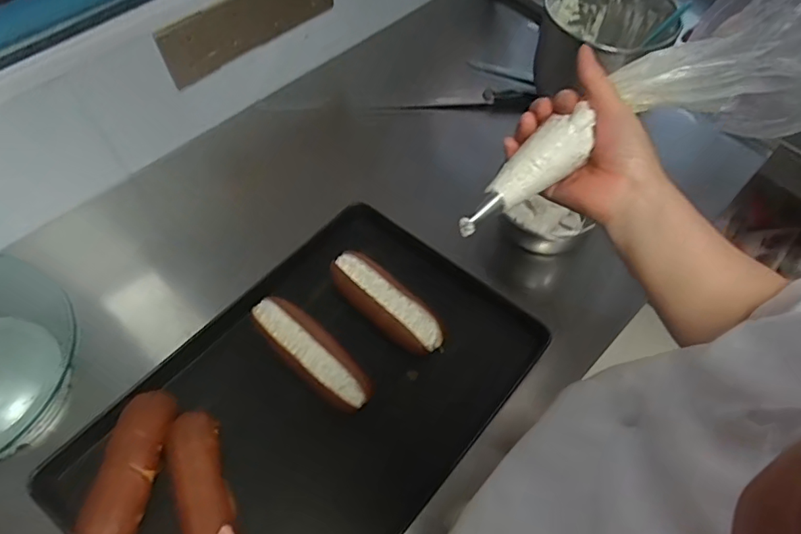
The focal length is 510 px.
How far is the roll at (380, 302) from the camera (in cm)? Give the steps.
Endpoints: (334, 259), (439, 349)
Actual size ≈ 20.4 cm
Apparent size = √((439 - 334)² + (349 - 259)²) = 138 px
Distance from the camera = focal length × actual size / apparent size = 510 × 20.4 / 138 = 75.4 cm
